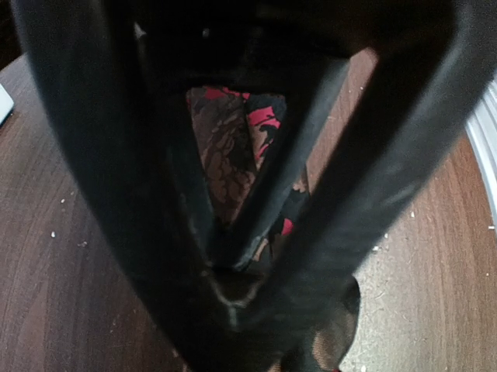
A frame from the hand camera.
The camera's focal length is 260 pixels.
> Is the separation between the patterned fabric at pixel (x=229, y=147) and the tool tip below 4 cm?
Nope.
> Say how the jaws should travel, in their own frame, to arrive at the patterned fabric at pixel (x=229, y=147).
Left 1.5 cm, up 5.4 cm, forward 6.6 cm.
